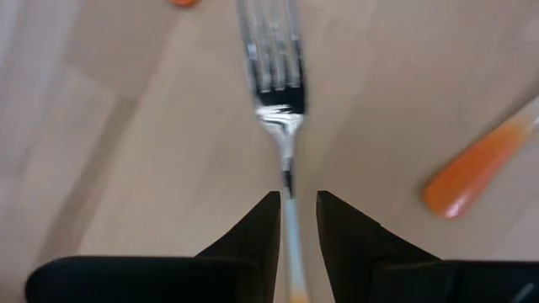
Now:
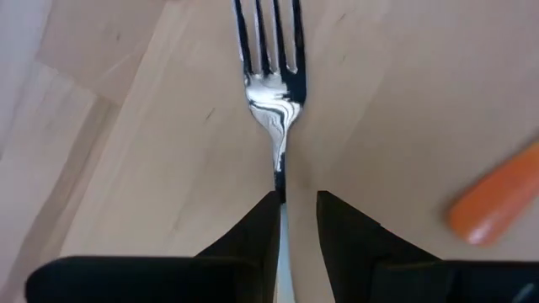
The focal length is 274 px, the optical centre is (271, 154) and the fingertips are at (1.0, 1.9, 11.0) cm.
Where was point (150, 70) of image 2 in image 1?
[165, 73]
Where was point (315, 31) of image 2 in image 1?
[310, 35]
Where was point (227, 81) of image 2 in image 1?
[233, 84]
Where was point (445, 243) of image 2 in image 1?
[423, 219]
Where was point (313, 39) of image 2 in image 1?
[309, 42]
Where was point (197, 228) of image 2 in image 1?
[206, 215]
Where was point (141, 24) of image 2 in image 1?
[157, 32]
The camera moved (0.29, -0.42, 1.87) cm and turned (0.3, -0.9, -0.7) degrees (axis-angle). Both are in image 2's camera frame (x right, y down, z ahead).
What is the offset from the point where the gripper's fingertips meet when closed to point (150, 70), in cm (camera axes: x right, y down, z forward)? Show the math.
Same point in image 1: (165, 73)
Lens distortion: small
With the camera's turn undone = (165, 73) rotated by (-0.3, 0.9, 0.7) degrees = (171, 74)
Parallax in x = 171 - 150 = 21 px
Pixels from centre = 171 - 271 = -100 px
Depth = (focal length · move right - pixels from centre · move ahead) / parallax = (274 · 0.29 - (-100) · 1.87) / 21 = (79.46 - (-187)) / 21 = 266.46 / 21 = 12.7 cm
Right of the camera = (x - centre x) · depth / focal length = (150 - 271) · 12.7 / 274 = -5.6 cm
Down from the camera = (y - centre y) · depth / focal length = (70 - 154) · 12.7 / 274 = -3.9 cm
Offset = (right, down, depth) - fingertips = (-5.6, -3.9, 12.7) - (1.0, 1.9, 11.0) = (-6.6, -5.8, 1.7) cm
Would closing now pinch that exact spot? no
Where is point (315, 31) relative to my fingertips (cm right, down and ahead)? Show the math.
Same point in image 1: (310, 35)
Lens distortion: small
With the camera's turn undone = (310, 35) rotated by (-0.3, 0.9, 0.7) degrees = (316, 37)
Parallax in y = 37 - 31 = 6 px, too small to triangulate
Estimated depth ≈ 11.3 cm
Right of the camera = (x - centre x) · depth / focal length = (315 - 271) · 11.3 / 274 = 1.8 cm
Down from the camera = (y - centre y) · depth / focal length = (31 - 154) · 11.3 / 274 = -5.1 cm
Offset = (right, down, depth) - fingertips = (1.8, -5.1, 11.3) - (1.0, 1.9, 11.0) = (0.8, -7.0, 0.3) cm
Would closing now pinch that exact spot? no
